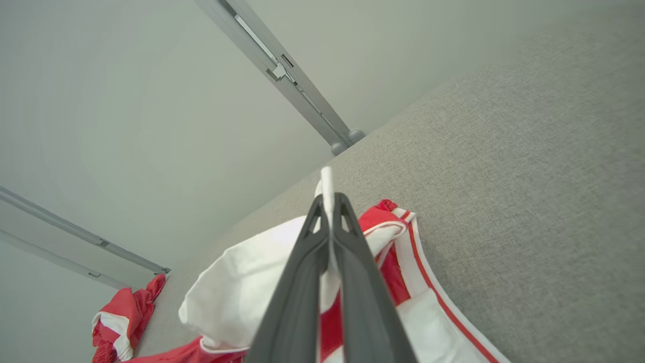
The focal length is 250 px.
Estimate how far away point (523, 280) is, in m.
0.141
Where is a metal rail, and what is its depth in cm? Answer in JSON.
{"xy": [302, 96], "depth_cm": 61.6}
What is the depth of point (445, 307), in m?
0.154
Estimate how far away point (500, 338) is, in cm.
13.1
